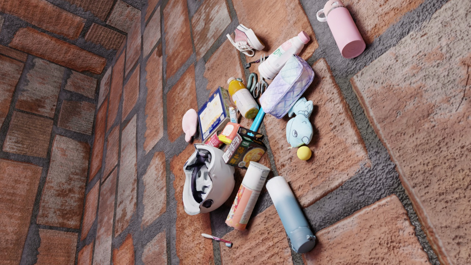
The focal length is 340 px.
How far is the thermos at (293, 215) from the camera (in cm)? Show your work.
Opposite edges: (275, 176), (307, 252)
Physical size across the view ~ 22.7 cm
Size in the image = sqrt((307 - 275)**2 + (252 - 176)**2) = 82 px
Depth = focal length * physical size / size in the image = 340 * 22.7 / 82 = 94.1 cm
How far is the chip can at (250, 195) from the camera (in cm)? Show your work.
Opposite edges: (260, 163), (234, 228)
Physical size across the view ~ 22.4 cm
Size in the image = sqrt((260 - 234)**2 + (228 - 163)**2) = 70 px
Depth = focal length * physical size / size in the image = 340 * 22.4 / 70 = 108.8 cm
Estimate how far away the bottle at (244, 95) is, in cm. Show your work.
Opposite edges: (228, 78), (254, 117)
Physical size across the view ~ 17.3 cm
Size in the image = sqrt((254 - 228)**2 + (117 - 78)**2) = 47 px
Depth = focal length * physical size / size in the image = 340 * 17.3 / 47 = 125.1 cm
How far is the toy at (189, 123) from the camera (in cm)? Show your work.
Opposite edges: (191, 108), (187, 142)
Physical size across the view ~ 15.8 cm
Size in the image = sqrt((191 - 187)**2 + (142 - 108)**2) = 34 px
Depth = focal length * physical size / size in the image = 340 * 15.8 / 34 = 158.0 cm
